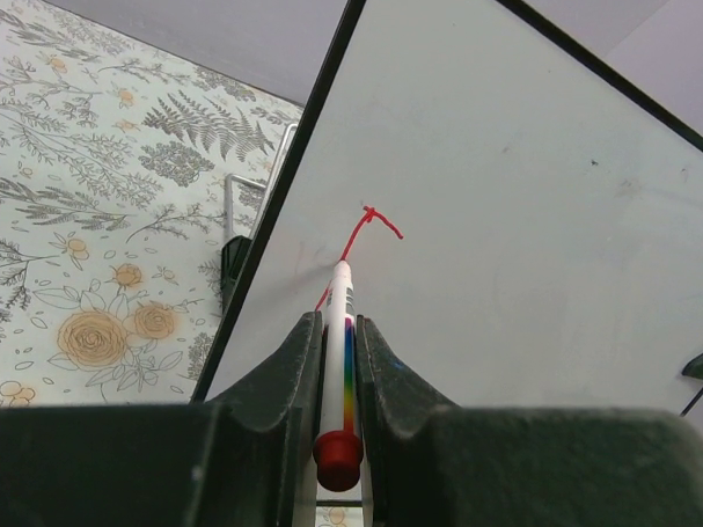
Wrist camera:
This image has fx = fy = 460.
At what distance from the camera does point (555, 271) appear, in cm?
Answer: around 26.6 centimetres
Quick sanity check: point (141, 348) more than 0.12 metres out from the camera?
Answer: yep
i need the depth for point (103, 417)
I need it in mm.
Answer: around 33 millimetres
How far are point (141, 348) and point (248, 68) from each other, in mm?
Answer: around 451 millimetres
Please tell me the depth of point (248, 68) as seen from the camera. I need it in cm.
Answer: around 61.1 centimetres
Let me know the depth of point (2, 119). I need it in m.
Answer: around 0.328 metres
